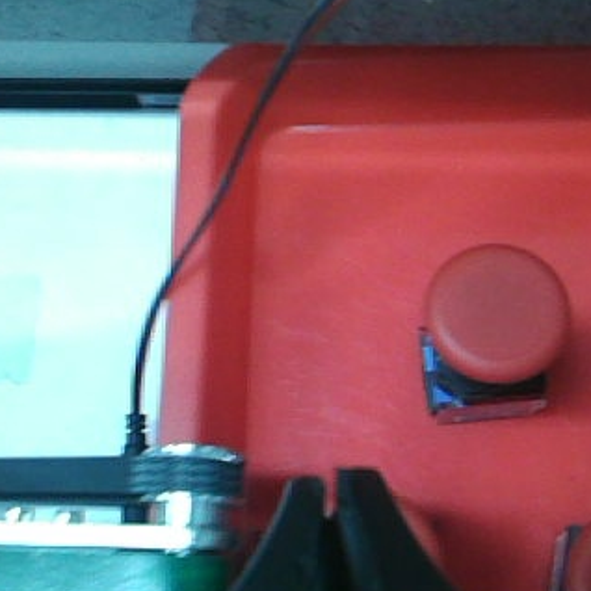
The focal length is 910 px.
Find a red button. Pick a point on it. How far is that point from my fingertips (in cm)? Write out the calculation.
Where the fingertips would meet: pixel (350, 547), depth: about 11.7 cm
Red button: pixel (495, 309), depth: about 23.6 cm
Ahead = object depth - fingertip depth = 23.6 - 11.7 = 11.9 cm
Right of the fingertips: about 4.0 cm
Down from the fingertips: about -2.9 cm
Distance = sqrt(ahead^2 + right^2 + down^2) = sqrt(11.9^2 + 4.0^2 + (-2.9)^2) = 12.9 cm
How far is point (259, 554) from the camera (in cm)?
9.2
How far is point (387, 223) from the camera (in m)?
0.33
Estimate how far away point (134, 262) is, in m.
0.33
